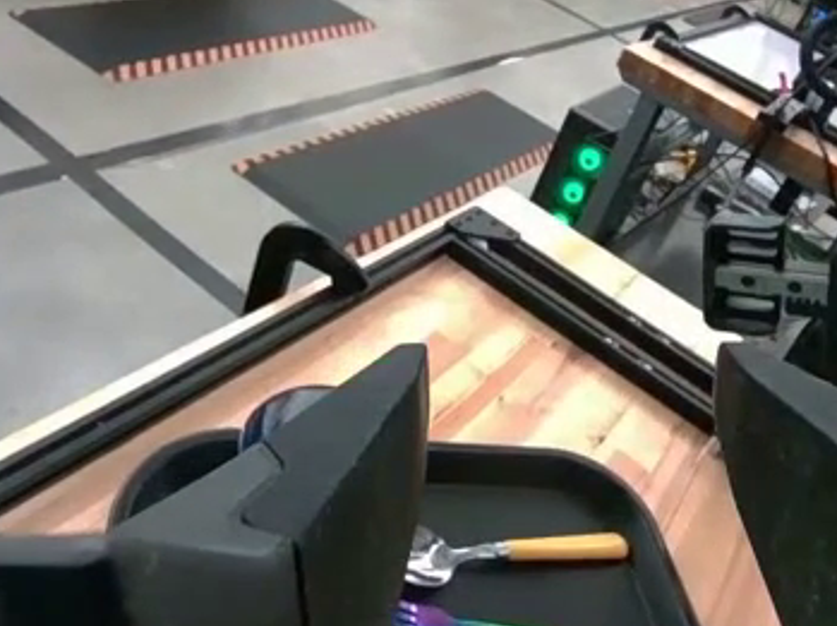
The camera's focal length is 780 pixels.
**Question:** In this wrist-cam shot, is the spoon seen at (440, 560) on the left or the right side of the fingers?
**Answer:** Left

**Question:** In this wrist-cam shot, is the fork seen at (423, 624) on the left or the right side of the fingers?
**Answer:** Left

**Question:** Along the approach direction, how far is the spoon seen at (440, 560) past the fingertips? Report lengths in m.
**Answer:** 0.300 metres

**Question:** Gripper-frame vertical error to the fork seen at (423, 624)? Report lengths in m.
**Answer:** Down by 0.313 metres

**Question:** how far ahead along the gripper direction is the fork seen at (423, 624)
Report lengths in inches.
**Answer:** 10.1 inches

